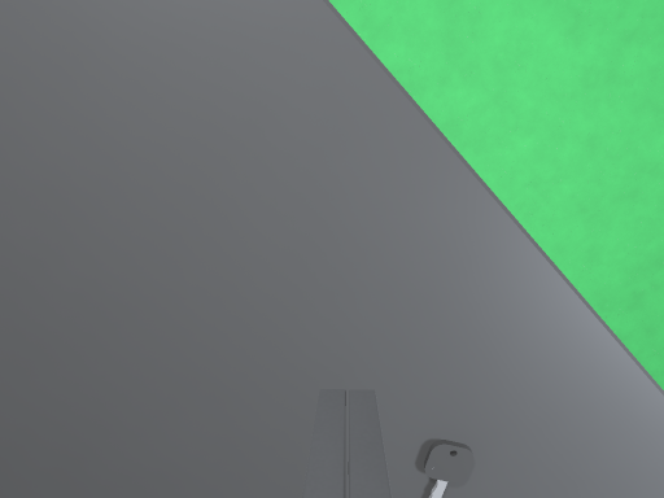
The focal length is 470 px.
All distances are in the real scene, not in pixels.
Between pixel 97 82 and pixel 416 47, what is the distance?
864 millimetres

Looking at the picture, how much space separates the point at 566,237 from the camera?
1073 millimetres

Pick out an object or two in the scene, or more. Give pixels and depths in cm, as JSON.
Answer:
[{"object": "key", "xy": [448, 464], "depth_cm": 26.5}]

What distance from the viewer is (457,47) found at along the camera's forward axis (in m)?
0.952

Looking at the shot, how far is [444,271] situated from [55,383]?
0.219 metres

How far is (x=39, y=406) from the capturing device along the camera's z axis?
26.2cm

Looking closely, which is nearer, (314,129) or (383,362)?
(314,129)

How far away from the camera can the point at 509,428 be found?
0.856ft

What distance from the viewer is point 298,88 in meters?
0.207

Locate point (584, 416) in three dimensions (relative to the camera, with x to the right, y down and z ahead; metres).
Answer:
(0.139, 0.093, 0.257)

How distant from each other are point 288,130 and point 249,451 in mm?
182

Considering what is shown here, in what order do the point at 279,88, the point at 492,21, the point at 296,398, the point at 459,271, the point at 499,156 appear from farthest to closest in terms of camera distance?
the point at 499,156 → the point at 492,21 → the point at 296,398 → the point at 459,271 → the point at 279,88

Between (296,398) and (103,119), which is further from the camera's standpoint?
(296,398)

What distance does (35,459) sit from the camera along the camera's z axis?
0.274 metres

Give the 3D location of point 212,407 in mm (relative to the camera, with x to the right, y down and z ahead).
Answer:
(-67, 89, 260)

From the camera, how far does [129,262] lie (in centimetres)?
23.4

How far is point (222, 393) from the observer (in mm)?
257

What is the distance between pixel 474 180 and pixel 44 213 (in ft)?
0.677
